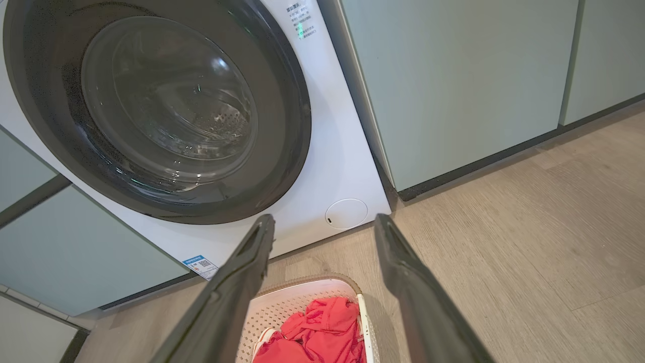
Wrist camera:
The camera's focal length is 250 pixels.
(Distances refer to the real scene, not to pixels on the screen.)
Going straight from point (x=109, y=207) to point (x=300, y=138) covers 0.479 metres.
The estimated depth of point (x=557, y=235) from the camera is 0.486 metres.
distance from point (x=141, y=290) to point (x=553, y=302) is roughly 1.061 metres
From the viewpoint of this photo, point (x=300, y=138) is 0.460 metres away.
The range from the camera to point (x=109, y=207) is 0.557 metres.
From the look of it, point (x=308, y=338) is 0.473 metres from the camera.
